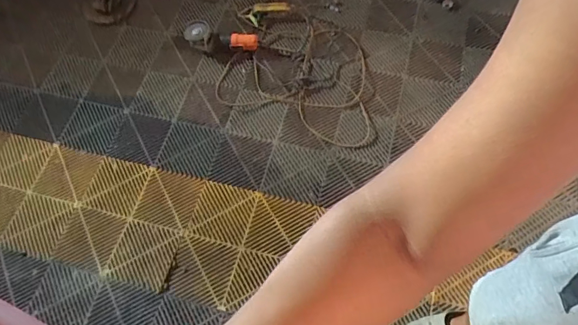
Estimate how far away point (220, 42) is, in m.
1.65
